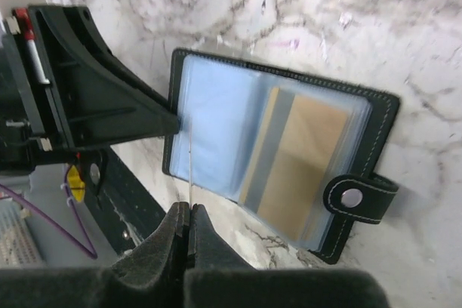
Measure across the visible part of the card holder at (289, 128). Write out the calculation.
Real size ≈ 9.9 cm
Edges: (262, 220), (296, 72)
Apparent size = √((296 − 262)² + (220 − 72)²) = 152 px
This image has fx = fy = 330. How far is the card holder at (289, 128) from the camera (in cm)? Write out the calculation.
Distance = focal length × real size ÷ apparent size = 330 × 9.9 ÷ 152 = 21.5 cm
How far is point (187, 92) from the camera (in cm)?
24.8
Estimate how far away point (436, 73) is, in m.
0.15
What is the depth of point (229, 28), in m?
0.24
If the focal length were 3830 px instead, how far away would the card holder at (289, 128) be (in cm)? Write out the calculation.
Distance = focal length × real size ÷ apparent size = 3830 × 9.9 ÷ 152 = 249.5 cm
